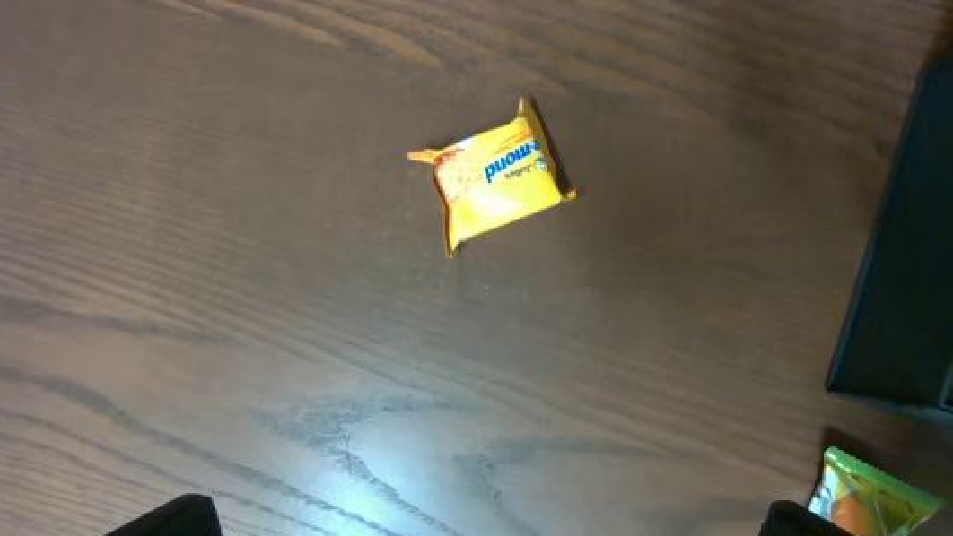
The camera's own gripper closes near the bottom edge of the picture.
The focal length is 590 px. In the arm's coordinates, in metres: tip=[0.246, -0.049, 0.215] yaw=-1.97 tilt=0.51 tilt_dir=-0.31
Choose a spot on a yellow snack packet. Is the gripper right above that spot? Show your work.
Yellow snack packet: pixel (492, 171)
Spot straight below the gripper: (502, 405)
Error right in the picture: about -0.005 m
Error up in the picture: about 0.122 m
Picture right, in the arm's axes = (cos(yaw), sin(yaw)) = (cos(-1.97), sin(-1.97)) = (-0.389, -0.921)
Picture up, in the arm's axes = (-sin(yaw), cos(yaw)) = (0.921, -0.389)
Move = error right * picture right + error up * picture up = -0.005 * (-0.389, -0.921) + 0.122 * (0.921, -0.389) = (0.114, -0.043) m
Goal = tip + move = (0.246, -0.049) + (0.114, -0.043) = (0.360, -0.092) m
Length of the move = sqrt(0.114^2 + (-0.043)^2) = 0.122 m
Lined up (within 0.02 m)? 0.122 >= 0.02, so no
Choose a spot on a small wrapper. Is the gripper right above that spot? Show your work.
Small wrapper: pixel (871, 504)
Spot straight below the gripper: (502, 405)
Error right in the picture: about 0.180 m
Error up in the picture: about -0.043 m
Picture right, in the arm's axes = (cos(yaw), sin(yaw)) = (cos(-1.97), sin(-1.97)) = (-0.389, -0.921)
Picture up, in the arm's axes = (-sin(yaw), cos(yaw)) = (0.921, -0.389)
Move = error right * picture right + error up * picture up = 0.180 * (-0.389, -0.921) + (-0.043) * (0.921, -0.389) = (-0.110, -0.149) m
Goal = tip + move = (0.246, -0.049) + (-0.110, -0.149) = (0.136, -0.198) m
Length of the move = sqrt((-0.110)^2 + (-0.149)^2) = 0.185 m
Lined up (within 0.02 m)? 0.185 >= 0.02, so no
